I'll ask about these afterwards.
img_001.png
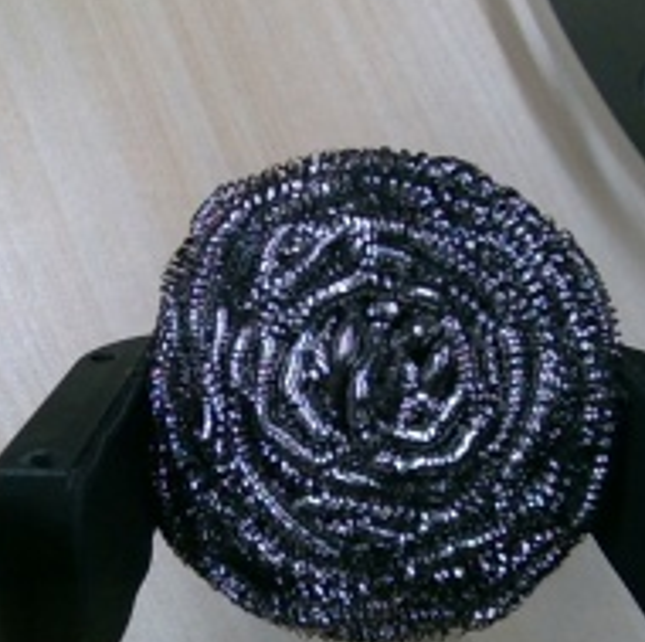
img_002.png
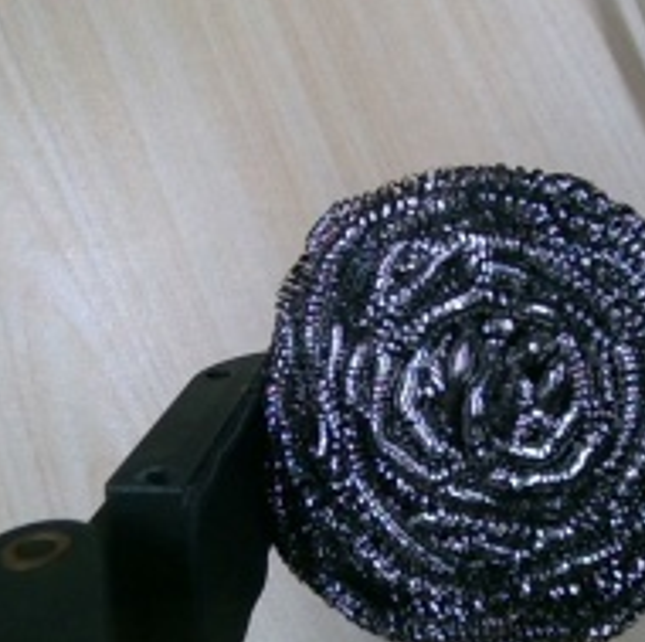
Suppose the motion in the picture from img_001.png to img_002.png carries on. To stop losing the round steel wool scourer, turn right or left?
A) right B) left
A)
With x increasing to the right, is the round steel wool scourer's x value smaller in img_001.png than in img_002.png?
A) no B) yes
B)
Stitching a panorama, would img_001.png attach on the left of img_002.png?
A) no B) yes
A)
